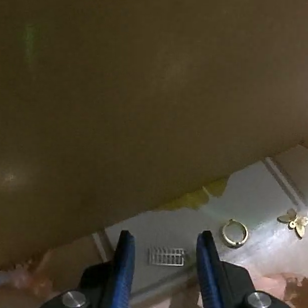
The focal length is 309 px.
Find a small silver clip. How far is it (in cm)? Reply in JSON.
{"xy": [167, 256], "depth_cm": 12.8}
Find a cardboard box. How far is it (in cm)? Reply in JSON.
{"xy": [86, 72], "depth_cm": 5.9}
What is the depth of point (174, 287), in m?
0.121
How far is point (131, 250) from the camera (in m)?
0.113
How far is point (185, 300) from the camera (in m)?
0.118
